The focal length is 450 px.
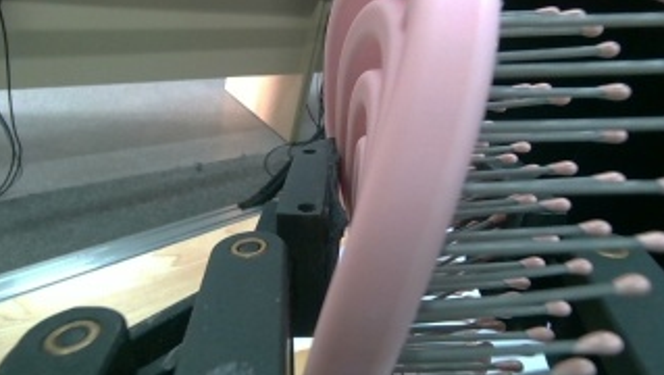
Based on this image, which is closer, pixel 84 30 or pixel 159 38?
pixel 84 30

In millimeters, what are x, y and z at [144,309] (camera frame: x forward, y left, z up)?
(393, 158, -103)

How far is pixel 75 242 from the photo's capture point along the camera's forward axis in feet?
4.300

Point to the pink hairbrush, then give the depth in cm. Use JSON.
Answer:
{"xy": [402, 161], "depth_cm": 4.6}

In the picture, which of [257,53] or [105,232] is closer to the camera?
[105,232]

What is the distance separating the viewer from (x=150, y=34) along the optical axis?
1403 mm

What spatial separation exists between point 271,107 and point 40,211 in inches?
39.25

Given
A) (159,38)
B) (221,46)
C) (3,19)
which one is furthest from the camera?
(221,46)

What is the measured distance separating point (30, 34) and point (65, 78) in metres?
0.147

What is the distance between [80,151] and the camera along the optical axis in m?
1.659

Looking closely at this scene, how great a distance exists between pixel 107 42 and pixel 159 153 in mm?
511

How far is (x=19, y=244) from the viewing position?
1.263 meters

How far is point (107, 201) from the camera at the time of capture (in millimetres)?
1472

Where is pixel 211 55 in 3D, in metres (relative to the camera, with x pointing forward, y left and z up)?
(1.569, 0.416, 0.459)

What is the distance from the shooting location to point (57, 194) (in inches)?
57.02

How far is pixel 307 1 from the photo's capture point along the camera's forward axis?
66.43 inches

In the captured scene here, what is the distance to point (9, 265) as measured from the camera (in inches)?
47.43

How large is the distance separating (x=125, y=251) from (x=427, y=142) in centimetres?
140.9
